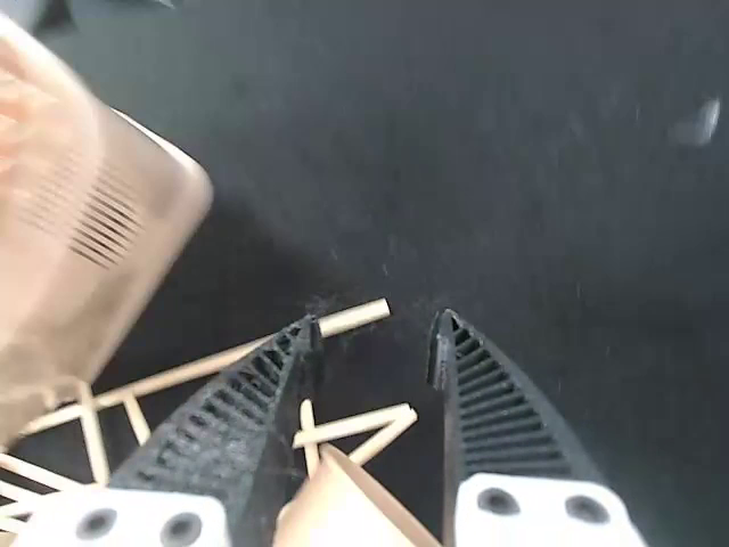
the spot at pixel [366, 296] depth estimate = 26 cm
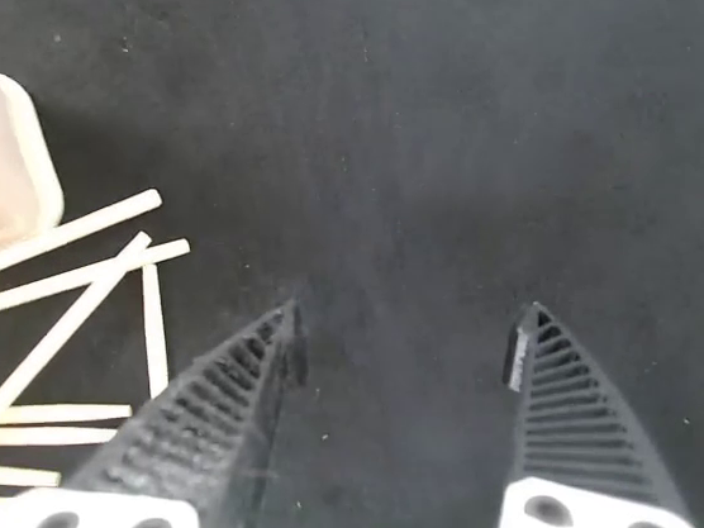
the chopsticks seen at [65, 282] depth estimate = 21 cm
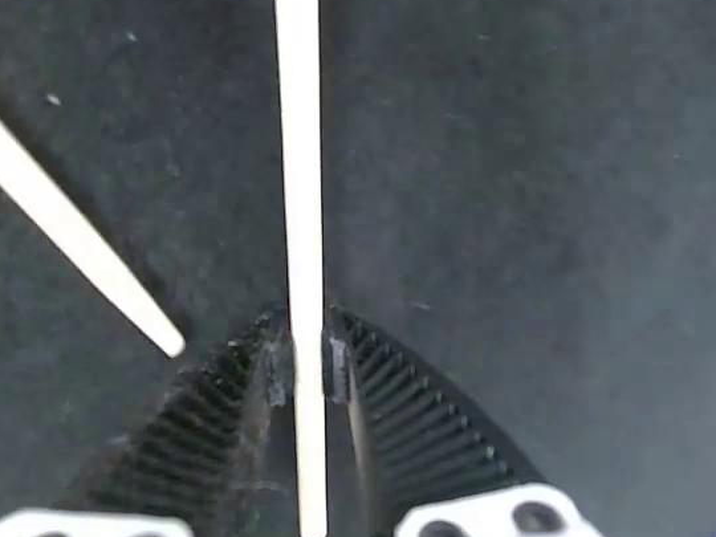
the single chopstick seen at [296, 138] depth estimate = 12 cm
